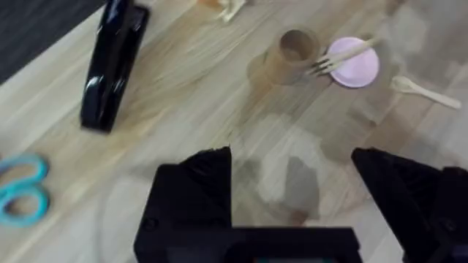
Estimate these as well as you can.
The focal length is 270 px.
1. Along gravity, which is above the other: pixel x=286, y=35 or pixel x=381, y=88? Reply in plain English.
Pixel x=286, y=35 is higher.
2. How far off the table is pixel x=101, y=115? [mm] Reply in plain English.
It's 26 mm up.
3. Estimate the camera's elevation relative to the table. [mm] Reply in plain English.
The camera is at 349 mm.
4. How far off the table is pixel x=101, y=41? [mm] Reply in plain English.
It's 57 mm up.
